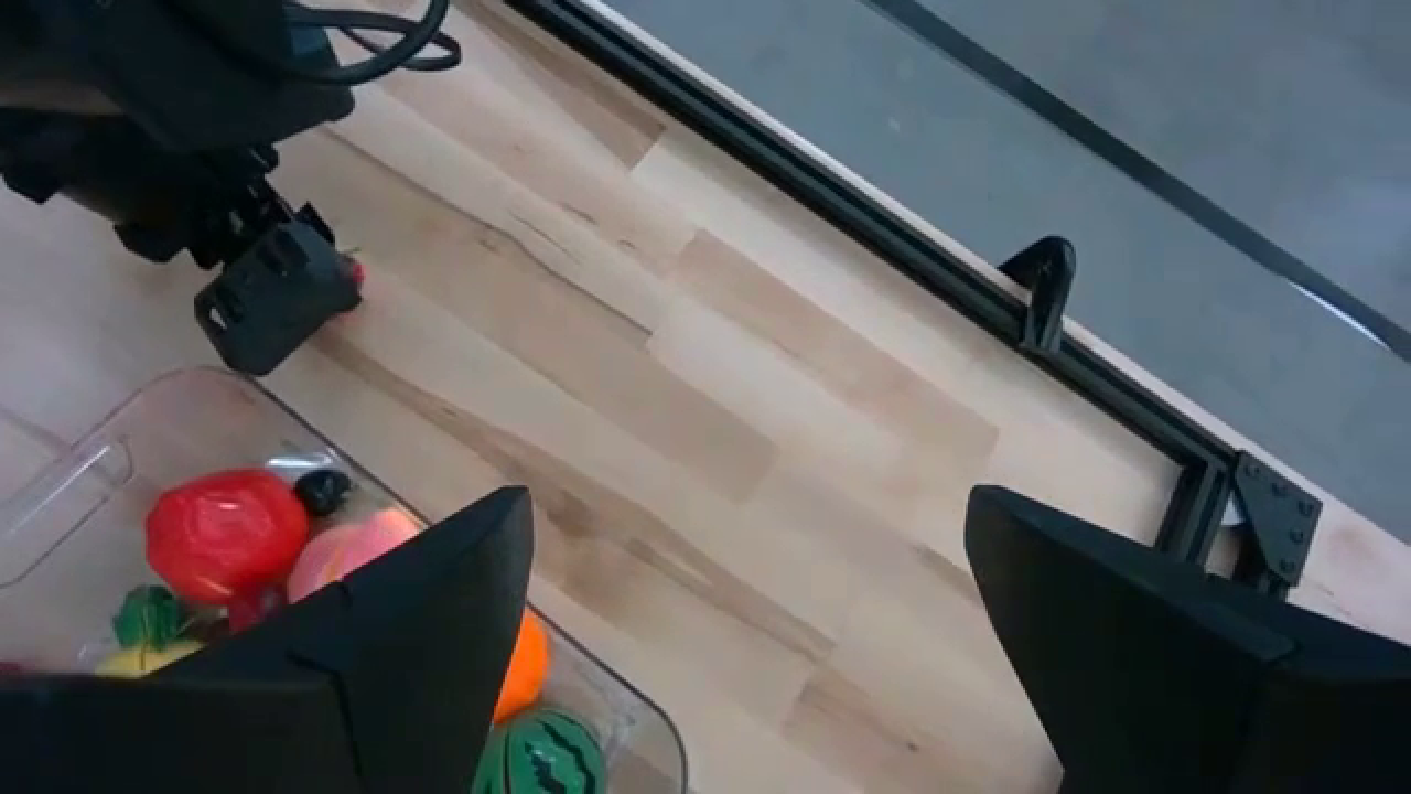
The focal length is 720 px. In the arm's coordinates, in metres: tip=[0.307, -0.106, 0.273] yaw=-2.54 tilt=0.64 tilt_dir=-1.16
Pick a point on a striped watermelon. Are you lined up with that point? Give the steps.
Striped watermelon: at (541, 759)
Spot straight below the gripper: (650, 571)
Offset right in the picture ≈ -0.049 m
Offset up in the picture ≈ -0.080 m
Picture right, in the arm's axes = (cos(yaw), sin(yaw)) = (cos(-2.54), sin(-2.54)) = (-0.824, -0.566)
Picture up, in the arm's axes = (-sin(yaw), cos(yaw)) = (0.566, -0.824)
Move = offset right × picture right + offset up × picture up = -0.049 × (-0.824, -0.566) + (-0.080) × (0.566, -0.824) = (-0.005, 0.094) m
Goal = tip + move = (0.307, -0.106) + (-0.005, 0.094) = (0.302, -0.012) m
Distance to move = √((-0.005)² + 0.094²) = 0.094 m
Lined up (within 0.02 m)? 0.094 ≥ 0.02, so no
